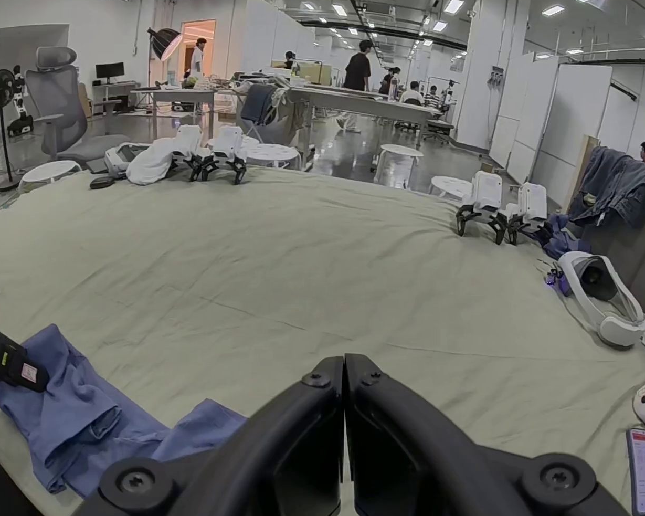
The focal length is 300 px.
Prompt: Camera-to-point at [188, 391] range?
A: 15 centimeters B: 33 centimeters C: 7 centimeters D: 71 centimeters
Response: B

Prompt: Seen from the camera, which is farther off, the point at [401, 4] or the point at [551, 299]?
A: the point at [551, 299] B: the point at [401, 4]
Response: B

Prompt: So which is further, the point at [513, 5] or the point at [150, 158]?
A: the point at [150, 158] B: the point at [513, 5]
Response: B

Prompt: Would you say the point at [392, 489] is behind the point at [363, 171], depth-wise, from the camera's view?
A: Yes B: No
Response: B

